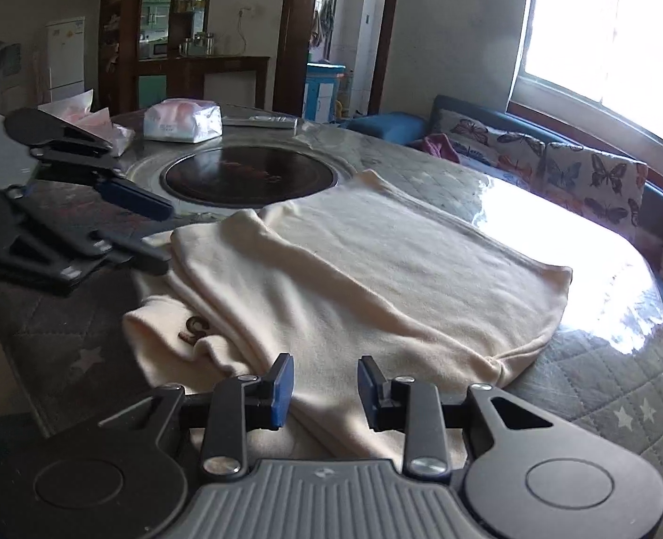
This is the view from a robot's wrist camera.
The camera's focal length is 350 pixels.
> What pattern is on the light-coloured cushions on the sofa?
The cushions have a butterfly pattern.
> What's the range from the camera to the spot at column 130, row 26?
2724 mm
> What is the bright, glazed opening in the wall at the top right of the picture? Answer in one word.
Window
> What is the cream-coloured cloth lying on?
The cream-coloured cloth is lying on a table with a grey cover.
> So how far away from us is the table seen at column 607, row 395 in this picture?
194 mm
